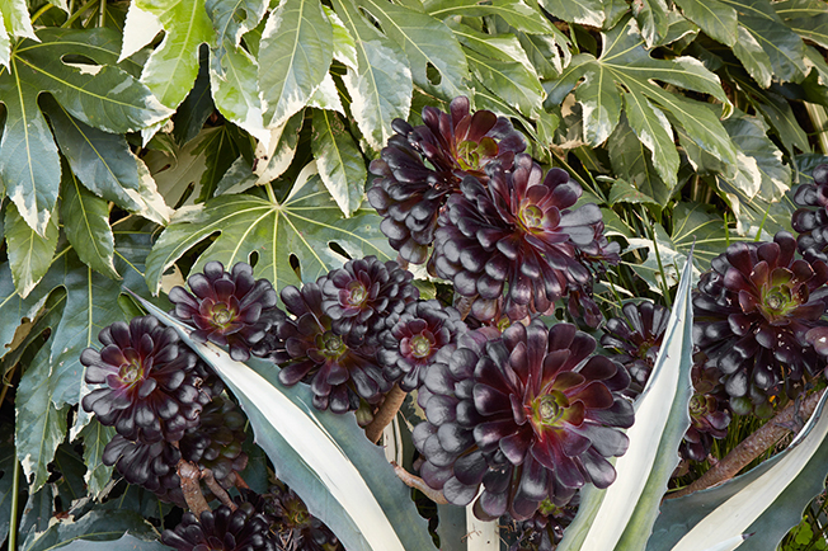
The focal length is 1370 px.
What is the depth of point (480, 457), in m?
1.006
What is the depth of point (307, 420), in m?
1.209
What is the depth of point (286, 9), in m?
1.499
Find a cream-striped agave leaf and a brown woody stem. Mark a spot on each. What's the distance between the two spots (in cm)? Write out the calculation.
Cream-striped agave leaf: at (606, 523), depth ~ 118.0 cm
Brown woody stem: at (758, 441), depth ~ 122.8 cm
Difference in the image plane ~ 15.4 cm
Depth difference = 122.8 - 118.0 = 4.8 cm
Total distance = sqrt(difference in the image plane**2 + depth difference**2) = sqrt(15.4**2 + 4.8**2) = 16.1 cm
